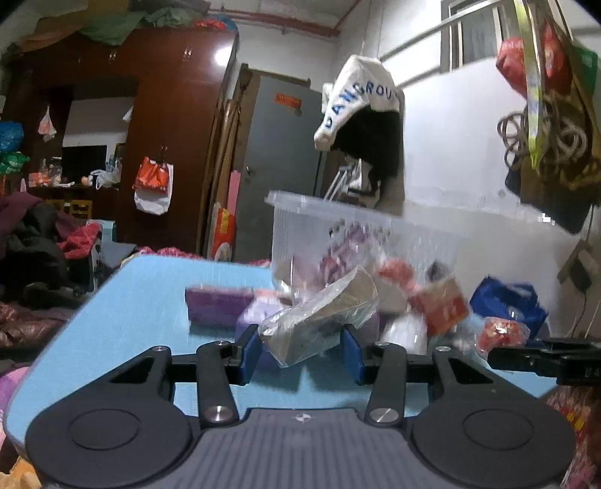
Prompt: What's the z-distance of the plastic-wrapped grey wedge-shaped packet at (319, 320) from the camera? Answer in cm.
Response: 14.2 centimetres

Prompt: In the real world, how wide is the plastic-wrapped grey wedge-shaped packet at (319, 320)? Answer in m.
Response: 0.030 metres

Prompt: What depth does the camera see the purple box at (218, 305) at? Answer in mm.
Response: 248 millimetres

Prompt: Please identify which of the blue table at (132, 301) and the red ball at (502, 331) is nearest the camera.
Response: The red ball

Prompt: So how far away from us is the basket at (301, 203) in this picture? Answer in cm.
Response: 28.6 centimetres

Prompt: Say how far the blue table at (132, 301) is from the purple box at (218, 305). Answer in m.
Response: 0.108 metres

